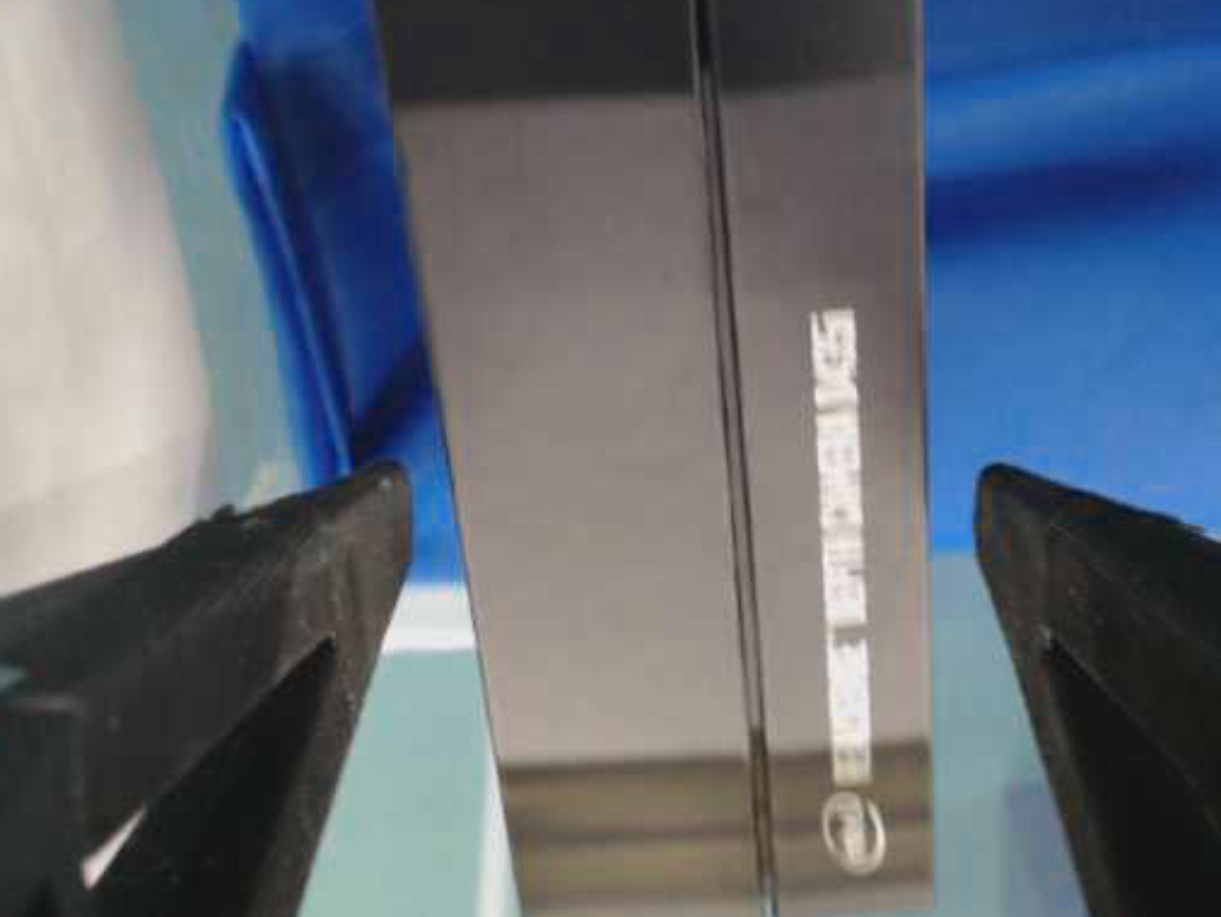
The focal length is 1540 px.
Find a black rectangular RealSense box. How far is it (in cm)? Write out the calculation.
Location: (657, 71)
Edge pixels: (441, 401), (924, 394)
Span in the image = √((924 − 441)² + (401 − 394)²) = 483 px
Physical span ≈ 5.1 cm
Distance = focal length × physical span ÷ span in the image = 1540 × 5.1 ÷ 483 = 16.3 cm
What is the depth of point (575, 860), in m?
0.190
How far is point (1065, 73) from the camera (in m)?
0.238
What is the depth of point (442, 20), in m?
0.146
